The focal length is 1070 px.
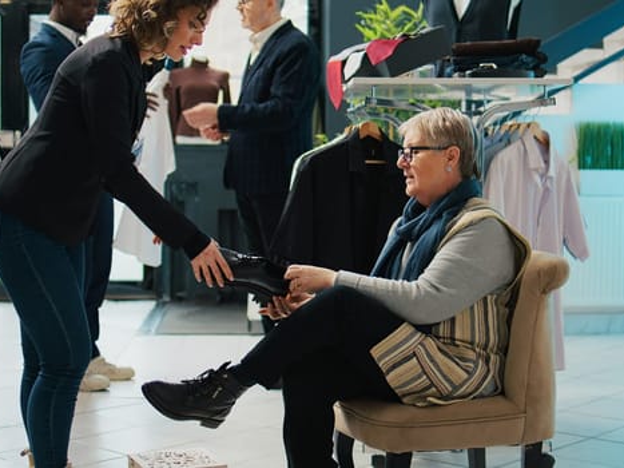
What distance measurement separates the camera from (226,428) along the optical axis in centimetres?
387

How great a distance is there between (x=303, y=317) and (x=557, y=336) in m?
1.48

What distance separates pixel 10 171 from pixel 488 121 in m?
1.71

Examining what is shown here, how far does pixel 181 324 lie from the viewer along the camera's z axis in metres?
6.63

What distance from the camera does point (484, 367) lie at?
252 cm

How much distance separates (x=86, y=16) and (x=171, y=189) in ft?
11.5

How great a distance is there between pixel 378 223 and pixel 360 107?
400 mm

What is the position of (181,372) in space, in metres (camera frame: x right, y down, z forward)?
(-0.61, 0.65, 5.00)

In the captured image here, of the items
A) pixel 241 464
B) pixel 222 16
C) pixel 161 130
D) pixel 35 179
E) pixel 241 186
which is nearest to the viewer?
pixel 35 179

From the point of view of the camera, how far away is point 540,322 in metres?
2.52

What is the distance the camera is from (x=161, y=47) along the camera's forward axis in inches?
99.1

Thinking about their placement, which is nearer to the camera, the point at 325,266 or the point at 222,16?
the point at 325,266

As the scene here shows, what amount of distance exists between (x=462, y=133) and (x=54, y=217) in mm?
1019

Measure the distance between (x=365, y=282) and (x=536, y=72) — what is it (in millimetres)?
1313

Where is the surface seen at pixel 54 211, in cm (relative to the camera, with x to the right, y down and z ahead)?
(-59, -5, 243)

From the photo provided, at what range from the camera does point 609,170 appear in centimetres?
656

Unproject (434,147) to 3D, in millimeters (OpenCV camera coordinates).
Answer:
(308, -216, 2676)

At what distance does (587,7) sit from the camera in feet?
23.3

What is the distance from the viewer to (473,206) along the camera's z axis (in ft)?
8.64

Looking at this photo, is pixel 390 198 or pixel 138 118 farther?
pixel 390 198

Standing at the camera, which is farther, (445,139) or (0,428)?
(0,428)

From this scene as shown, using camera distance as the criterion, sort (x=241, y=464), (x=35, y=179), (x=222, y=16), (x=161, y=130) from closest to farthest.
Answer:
(x=35, y=179)
(x=241, y=464)
(x=161, y=130)
(x=222, y=16)

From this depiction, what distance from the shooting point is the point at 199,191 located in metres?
7.65
